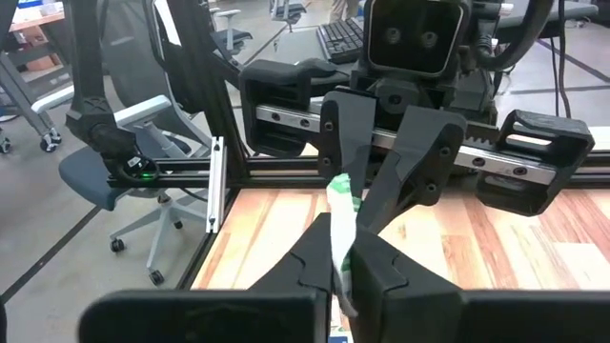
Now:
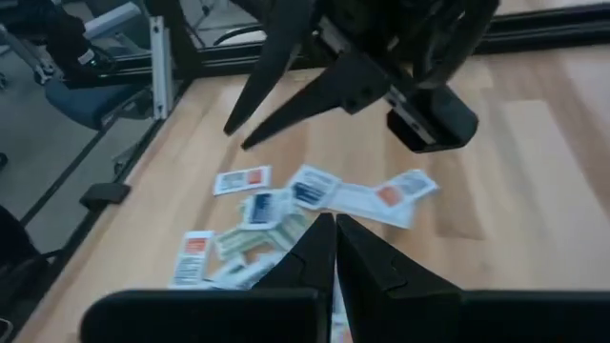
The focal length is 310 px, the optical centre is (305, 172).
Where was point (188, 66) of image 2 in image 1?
[237, 177]
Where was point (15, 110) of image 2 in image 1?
[14, 177]
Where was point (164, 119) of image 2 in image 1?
[215, 233]
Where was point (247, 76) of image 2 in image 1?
[298, 191]
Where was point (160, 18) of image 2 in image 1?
[221, 138]
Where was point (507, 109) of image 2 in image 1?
[557, 248]
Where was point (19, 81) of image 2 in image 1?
[23, 147]
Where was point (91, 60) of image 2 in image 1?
[138, 163]
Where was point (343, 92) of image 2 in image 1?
moved
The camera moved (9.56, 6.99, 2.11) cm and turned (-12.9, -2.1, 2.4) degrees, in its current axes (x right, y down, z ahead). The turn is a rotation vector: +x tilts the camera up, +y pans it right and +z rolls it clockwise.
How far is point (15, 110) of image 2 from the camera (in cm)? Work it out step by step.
Same point in image 1: (14, 177)
Lens distortion: small
Corrected for the turn = (14, 177) rotated by (12.9, 2.1, -2.4) degrees = (29, 119)
Parallax in x = 29 - 15 = 14 px
Pixels from centre = 29 - 305 = -276 px
Depth = (focal length * move right - pixels from centre * move ahead) / parallax = (310 * 9.56 - (-276) * 2.11) / 14 = (2963.6 - (-582.36)) / 14 = 3545.96 / 14 = 253.3 cm
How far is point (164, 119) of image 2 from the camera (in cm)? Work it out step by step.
Same point in image 1: (215, 233)
Lens distortion: small
Corrected for the turn = (215, 233) rotated by (12.9, 2.1, -2.4) degrees = (230, 166)
Parallax in x = 230 - 164 = 66 px
Pixels from centre = 230 - 305 = -75 px
Depth = (focal length * move right - pixels from centre * move ahead) / parallax = (310 * 9.56 - (-75) * 2.11) / 66 = (2963.6 - (-158.25)) / 66 = 3121.85 / 66 = 47.3 cm
